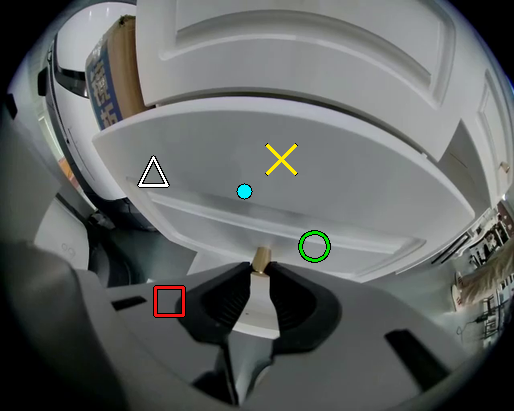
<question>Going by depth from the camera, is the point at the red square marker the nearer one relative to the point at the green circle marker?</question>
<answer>Yep</answer>
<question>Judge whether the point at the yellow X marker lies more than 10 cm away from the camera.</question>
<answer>Nope</answer>
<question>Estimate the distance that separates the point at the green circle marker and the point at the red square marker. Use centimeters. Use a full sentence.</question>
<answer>The straight-line distance between the point at the green circle marker and the point at the red square marker is 9.1 cm.</answer>
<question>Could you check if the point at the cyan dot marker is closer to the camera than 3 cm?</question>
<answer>Nope</answer>
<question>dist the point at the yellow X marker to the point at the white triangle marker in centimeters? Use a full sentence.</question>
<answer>A straight line from the point at the yellow X marker to the point at the white triangle marker would be 8.8 cm long.</answer>
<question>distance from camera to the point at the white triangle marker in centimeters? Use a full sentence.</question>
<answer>The estimated depth of the point at the white triangle marker from the camera is 6.8 cm.</answer>
